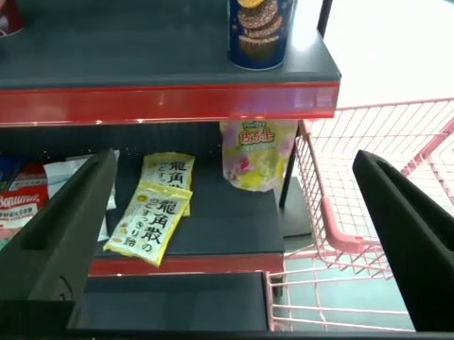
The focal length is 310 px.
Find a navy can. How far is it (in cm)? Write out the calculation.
Pixel: (260, 17)
Edges: (230, 34), (288, 34)
Size in the image = 288 - 230 = 58 px
Physical size ≈ 6.1 cm
Distance from the camera = focal length * physical size / size in the image = 310 * 6.1 / 58 = 32.6 cm
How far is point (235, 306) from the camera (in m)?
0.969
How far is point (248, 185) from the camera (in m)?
0.752
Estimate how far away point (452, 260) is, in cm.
7.6
